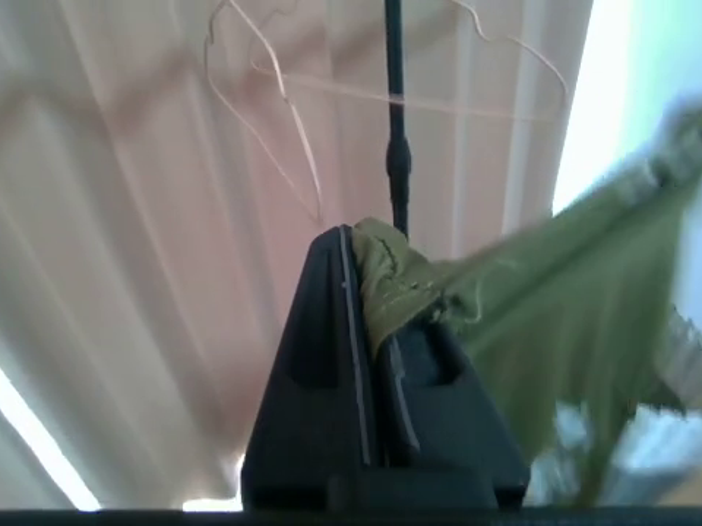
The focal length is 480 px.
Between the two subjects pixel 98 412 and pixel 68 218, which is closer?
pixel 68 218

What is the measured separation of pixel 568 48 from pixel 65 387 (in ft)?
4.200

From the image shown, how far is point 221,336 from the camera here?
87.4cm

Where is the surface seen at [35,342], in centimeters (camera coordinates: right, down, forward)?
(-45.2, 11.4, 65.1)

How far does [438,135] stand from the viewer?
3.325 feet

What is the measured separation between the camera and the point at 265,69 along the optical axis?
718mm

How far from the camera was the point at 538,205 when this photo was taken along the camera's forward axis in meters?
1.420

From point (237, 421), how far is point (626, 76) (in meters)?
1.217

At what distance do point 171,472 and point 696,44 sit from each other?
143.4cm

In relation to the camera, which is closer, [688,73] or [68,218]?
[68,218]

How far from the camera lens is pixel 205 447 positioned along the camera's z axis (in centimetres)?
96.3

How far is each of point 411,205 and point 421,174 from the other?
0.069m

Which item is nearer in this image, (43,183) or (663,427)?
(43,183)

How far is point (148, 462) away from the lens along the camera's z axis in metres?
0.898

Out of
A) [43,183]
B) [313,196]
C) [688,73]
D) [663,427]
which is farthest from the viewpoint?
[688,73]

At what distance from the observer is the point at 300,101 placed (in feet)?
2.553

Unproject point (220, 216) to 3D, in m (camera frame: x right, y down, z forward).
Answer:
(-0.213, -0.075, 0.762)

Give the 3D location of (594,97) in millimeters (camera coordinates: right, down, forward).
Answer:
(629, -432, 1280)

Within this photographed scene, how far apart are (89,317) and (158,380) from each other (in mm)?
179

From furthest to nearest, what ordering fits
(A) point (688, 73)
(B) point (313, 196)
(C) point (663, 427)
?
(A) point (688, 73) > (B) point (313, 196) > (C) point (663, 427)

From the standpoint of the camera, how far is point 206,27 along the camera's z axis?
639 millimetres

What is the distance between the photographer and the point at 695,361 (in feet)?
2.871

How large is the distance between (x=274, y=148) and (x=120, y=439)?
0.584 m
